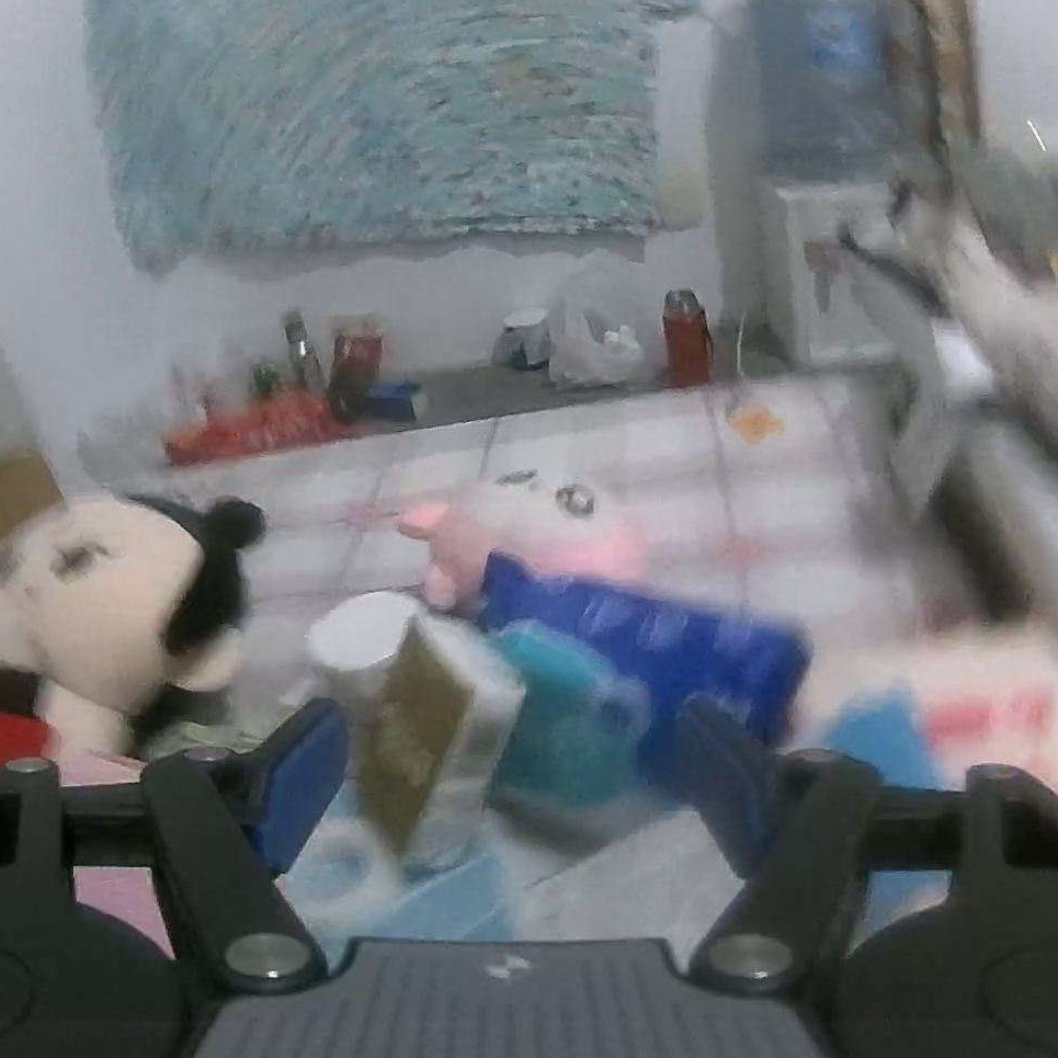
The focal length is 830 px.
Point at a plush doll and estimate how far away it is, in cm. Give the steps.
Pixel: (554, 523)
Edges: (429, 547), (636, 518)
Size in pixels = √((636 − 429)² + (547 − 518)²) = 209 px
Physical size ≈ 9.2 cm
Depth = focal length × physical size ÷ size in pixels = 830 × 9.2 ÷ 209 = 36.5 cm
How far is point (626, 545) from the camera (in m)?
0.350
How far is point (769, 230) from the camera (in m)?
1.516
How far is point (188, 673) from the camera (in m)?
0.343
